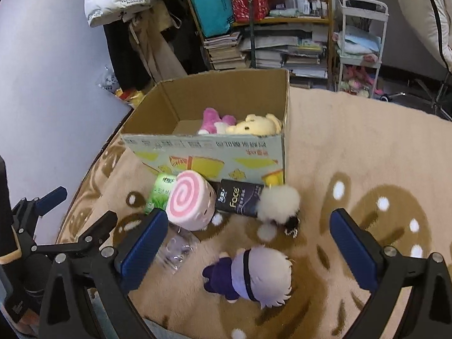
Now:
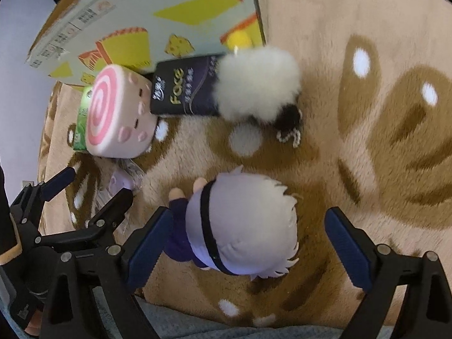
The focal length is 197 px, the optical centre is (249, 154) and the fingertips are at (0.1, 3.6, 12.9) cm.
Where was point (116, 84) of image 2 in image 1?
[198, 186]
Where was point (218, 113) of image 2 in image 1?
[256, 216]
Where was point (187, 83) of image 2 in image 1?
[241, 197]
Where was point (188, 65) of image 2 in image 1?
[242, 187]
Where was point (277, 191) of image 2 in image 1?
[282, 256]
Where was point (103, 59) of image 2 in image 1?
[186, 165]
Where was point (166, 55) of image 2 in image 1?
[228, 177]
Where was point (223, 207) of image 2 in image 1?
[255, 259]
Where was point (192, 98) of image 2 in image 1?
[242, 206]
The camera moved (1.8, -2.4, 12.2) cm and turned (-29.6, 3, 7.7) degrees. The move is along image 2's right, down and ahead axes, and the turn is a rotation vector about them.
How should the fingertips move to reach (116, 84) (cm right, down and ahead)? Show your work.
In image 1: (198, 186)
Lens distortion: too large to triangulate
Depth: about 11.6 cm
Right of the camera: about -10.0 cm
Down from the camera: about -5.2 cm
From the fingertips = (right, down, depth) - fingertips = (-10.0, -5.2, 11.6) - (0.1, 3.6, 12.9) = (-10.1, -8.8, -1.3) cm
Would closing now pinch that exact spot? no
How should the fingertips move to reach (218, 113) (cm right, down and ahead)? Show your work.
In image 1: (256, 216)
Lens distortion: too large to triangulate
Depth: about 12.9 cm
Right of the camera = (x - centre x) * depth / focal length = (218 - 249) * 12.9 / 197 = -2.0 cm
Down from the camera = (y - centre y) * depth / focal length = (113 - 154) * 12.9 / 197 = -2.7 cm
From the fingertips = (right, down, depth) - fingertips = (-2.0, -2.7, 12.9) - (0.1, 3.6, 12.9) = (-2.1, -6.3, 0.0) cm
Would closing now pinch that exact spot? no
